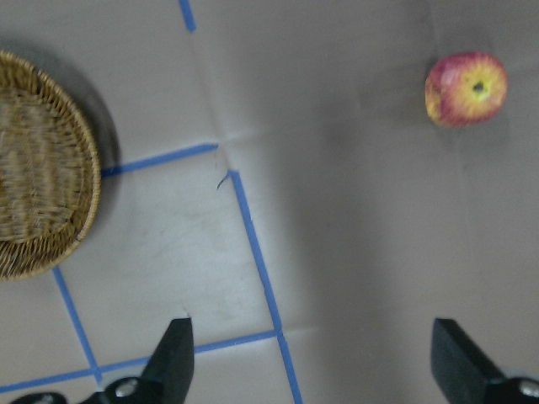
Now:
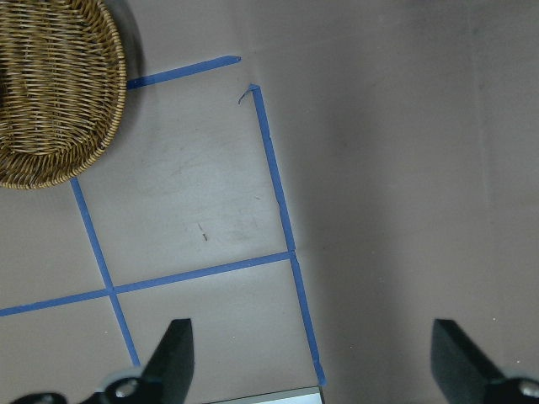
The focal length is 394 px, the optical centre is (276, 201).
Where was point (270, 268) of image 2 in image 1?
[256, 347]
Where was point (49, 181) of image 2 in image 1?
[26, 272]
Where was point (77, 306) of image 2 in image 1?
[63, 386]
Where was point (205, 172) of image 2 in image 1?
[187, 254]
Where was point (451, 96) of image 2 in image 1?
[434, 176]
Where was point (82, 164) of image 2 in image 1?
[60, 257]
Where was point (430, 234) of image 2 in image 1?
[418, 310]
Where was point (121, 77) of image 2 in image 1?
[96, 172]
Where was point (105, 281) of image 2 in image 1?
[89, 361]
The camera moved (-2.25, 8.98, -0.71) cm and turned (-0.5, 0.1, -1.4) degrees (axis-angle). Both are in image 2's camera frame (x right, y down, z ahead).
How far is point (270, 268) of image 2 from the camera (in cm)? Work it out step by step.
Same point in image 1: (256, 347)
Lens distortion: small
With the camera's turn undone = (256, 347) rotated by (0.5, -0.1, 1.4) degrees = (252, 343)
Parallax in y = 343 - 268 = 75 px
Pixels from centre = 343 - 201 = 142 px
Depth = (focal length * move down - pixels from centre * move ahead) / parallax = (394 * 8.98 - 142 * (-0.71)) / 75 = (3538.12 - (-100.82)) / 75 = 3638.94 / 75 = 48.5 cm
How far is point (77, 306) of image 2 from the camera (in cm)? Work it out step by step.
Same point in image 1: (63, 386)
Lens distortion: small
With the camera's turn undone = (63, 386) rotated by (0.5, -0.1, 1.4) degrees = (59, 377)
Parallax in y = 377 - 306 = 71 px
Pixels from centre = 377 - 201 = 176 px
Depth = (focal length * move down - pixels from centre * move ahead) / parallax = (394 * 8.98 - 176 * (-0.71)) / 71 = (3538.12 - (-124.96)) / 71 = 3663.08 / 71 = 51.6 cm
